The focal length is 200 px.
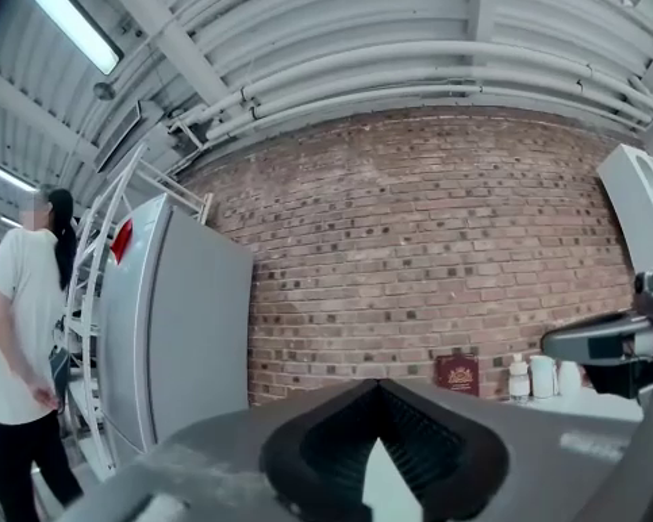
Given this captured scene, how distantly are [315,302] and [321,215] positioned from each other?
46.3cm

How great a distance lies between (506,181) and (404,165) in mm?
560

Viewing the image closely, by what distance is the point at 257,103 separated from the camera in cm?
129.6

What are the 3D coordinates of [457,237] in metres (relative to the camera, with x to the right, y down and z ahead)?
(0.588, -0.117, 0.803)

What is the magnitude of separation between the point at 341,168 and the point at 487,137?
0.915 meters

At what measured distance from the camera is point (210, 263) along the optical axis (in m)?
0.834

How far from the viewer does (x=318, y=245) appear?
1.057 meters

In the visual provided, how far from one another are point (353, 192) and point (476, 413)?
111.9cm

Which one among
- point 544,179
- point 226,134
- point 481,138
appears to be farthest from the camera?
point 226,134

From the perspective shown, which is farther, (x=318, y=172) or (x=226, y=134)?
(x=226, y=134)

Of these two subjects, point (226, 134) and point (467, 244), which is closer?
point (467, 244)

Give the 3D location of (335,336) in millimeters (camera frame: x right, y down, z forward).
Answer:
(35, 337, 884)

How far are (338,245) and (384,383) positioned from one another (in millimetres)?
933

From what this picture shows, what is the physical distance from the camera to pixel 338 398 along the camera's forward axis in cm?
7.8

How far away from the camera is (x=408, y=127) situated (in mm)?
1099

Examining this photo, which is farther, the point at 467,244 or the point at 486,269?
the point at 467,244

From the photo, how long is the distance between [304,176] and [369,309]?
35.18 inches

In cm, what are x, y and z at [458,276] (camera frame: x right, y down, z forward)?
(56.4, 6.2, 75.4)

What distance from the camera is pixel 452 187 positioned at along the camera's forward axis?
0.882 meters

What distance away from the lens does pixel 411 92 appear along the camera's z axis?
1027 millimetres

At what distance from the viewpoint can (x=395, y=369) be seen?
2.440ft

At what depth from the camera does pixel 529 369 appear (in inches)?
18.56

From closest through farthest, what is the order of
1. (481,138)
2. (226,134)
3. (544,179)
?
(544,179) < (481,138) < (226,134)
